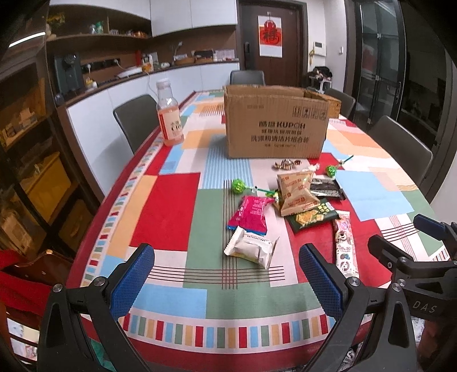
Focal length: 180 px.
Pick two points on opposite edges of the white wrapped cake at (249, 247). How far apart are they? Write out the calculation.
Actual span ≈ 3.5 cm
Edge pixels: (246, 259), (254, 233)
Apparent span = sqrt((254 - 246)^2 + (259 - 233)^2) = 27 px
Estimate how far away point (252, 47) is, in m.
1.793
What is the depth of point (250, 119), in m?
0.330
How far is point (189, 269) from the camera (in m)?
0.217
